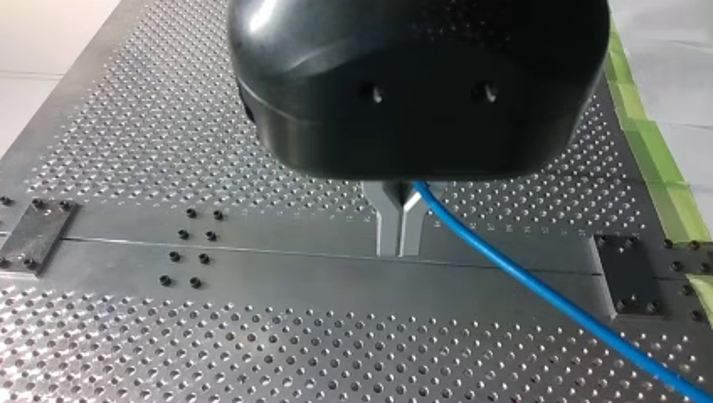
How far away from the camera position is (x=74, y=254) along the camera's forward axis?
21.13 inches

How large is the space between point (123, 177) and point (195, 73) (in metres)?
0.220

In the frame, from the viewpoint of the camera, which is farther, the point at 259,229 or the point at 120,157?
the point at 120,157

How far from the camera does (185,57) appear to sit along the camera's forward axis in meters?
0.778

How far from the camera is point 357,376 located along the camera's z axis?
0.456 meters

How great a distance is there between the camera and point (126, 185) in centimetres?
60.3

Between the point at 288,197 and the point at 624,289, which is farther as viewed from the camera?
the point at 288,197

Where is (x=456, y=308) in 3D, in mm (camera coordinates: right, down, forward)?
(93, 90, 505)

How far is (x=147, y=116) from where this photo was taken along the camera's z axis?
2.249ft

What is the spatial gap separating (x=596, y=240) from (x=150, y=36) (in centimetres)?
71.7

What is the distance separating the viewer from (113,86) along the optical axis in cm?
72.8

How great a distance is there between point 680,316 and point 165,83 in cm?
70.1

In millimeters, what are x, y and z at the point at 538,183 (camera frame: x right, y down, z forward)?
(214, -41, 619)

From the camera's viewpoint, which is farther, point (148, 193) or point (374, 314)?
point (148, 193)

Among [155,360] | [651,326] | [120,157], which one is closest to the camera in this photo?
[155,360]

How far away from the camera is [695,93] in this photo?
29.71 inches

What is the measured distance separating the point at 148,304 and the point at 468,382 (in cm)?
31.2

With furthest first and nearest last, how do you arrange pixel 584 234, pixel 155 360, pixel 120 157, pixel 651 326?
pixel 120 157 → pixel 584 234 → pixel 651 326 → pixel 155 360

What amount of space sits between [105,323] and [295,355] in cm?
18.4

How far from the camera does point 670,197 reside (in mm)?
610

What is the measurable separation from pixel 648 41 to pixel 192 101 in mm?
731

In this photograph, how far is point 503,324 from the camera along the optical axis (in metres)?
0.495

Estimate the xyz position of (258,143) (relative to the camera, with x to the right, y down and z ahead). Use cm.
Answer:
(-13.4, -9.5, 65.7)
